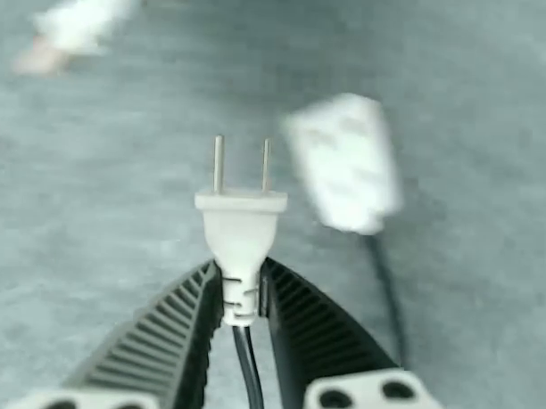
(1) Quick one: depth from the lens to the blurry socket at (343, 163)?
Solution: It's 15 cm away.
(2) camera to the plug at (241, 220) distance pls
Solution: Somewhere near 11 cm.
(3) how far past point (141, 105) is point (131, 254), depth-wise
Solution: The gap is 3 cm.
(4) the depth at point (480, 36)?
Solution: It's about 16 cm away.
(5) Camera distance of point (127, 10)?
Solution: Roughly 15 cm.
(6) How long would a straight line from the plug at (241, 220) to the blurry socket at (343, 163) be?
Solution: approx 6 cm
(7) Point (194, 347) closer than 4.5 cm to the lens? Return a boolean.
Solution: False
